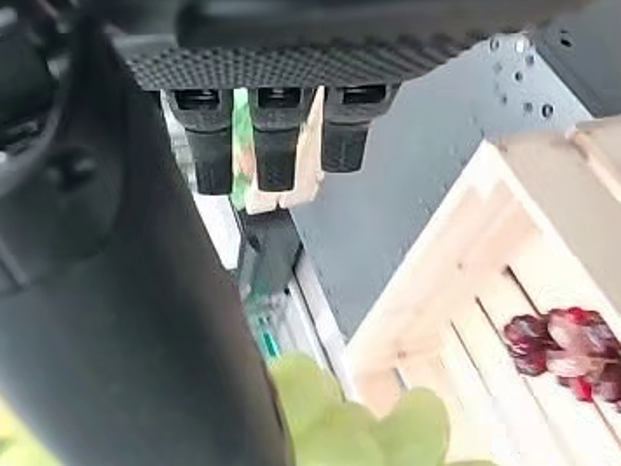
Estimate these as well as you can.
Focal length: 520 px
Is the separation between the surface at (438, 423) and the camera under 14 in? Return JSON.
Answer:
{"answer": true}
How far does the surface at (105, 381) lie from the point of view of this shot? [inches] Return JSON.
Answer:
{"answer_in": 2.6}
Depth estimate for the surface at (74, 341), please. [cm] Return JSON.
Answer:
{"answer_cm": 6.1}
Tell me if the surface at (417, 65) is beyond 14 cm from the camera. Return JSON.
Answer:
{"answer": false}
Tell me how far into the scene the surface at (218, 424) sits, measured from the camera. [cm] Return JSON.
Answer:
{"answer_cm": 8.1}
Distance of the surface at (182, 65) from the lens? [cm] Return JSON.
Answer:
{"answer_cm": 7.7}
